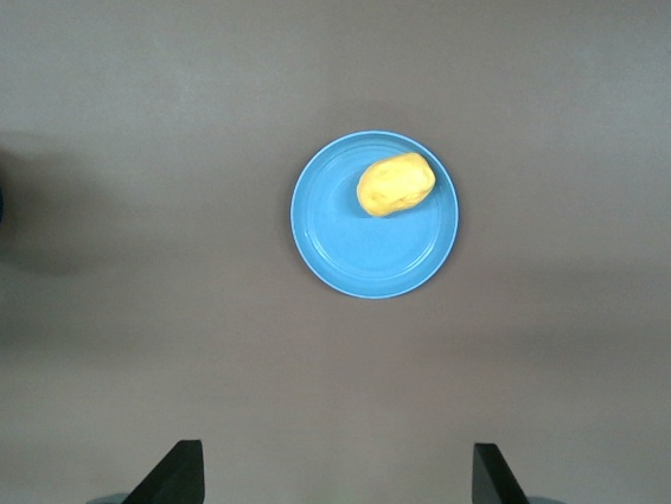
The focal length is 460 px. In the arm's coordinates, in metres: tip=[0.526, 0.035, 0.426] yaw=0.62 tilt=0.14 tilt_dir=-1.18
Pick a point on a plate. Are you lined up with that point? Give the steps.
Plate: pixel (358, 244)
Going straight down, the gripper lands at: (370, 251)
Gap right in the picture ≈ -0.015 m
Gap up in the picture ≈ 0.010 m
Picture right, in the arm's axes = (cos(yaw), sin(yaw)) = (cos(0.62), sin(0.62)) = (0.814, 0.581)
Picture up, in the arm's axes = (-sin(yaw), cos(yaw)) = (-0.581, 0.814)
Move = gap right · picture right + gap up · picture up = -0.015 · (0.814, 0.581) + 0.010 · (-0.581, 0.814) = (-0.018, -0.001) m
New position = tip + move = (0.526, 0.035) + (-0.018, -0.001) = (0.508, 0.034) m
Distance to move = √((-0.018)² + (-0.001)²) = 0.018 m
Lined up (within 0.02 m)? 0.018 < 0.02, so yes
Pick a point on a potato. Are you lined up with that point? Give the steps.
Potato: pixel (395, 183)
Going straight down, the gripper lands at: (370, 251)
Gap right in the picture ≈ 0.029 m
Gap up in the picture ≈ 0.084 m
Picture right, in the arm's axes = (cos(yaw), sin(yaw)) = (cos(0.62), sin(0.62)) = (0.814, 0.581)
Picture up, in the arm's axes = (-sin(yaw), cos(yaw)) = (-0.581, 0.814)
Move = gap right · picture right + gap up · picture up = 0.029 · (0.814, 0.581) + 0.084 · (-0.581, 0.814) = (-0.025, 0.085) m
New position = tip + move = (0.526, 0.035) + (-0.025, 0.085) = (0.501, 0.120) m
Distance to move = √((-0.025)² + 0.085²) = 0.089 m
Lined up (within 0.02 m)? 0.089 ≥ 0.02, so no
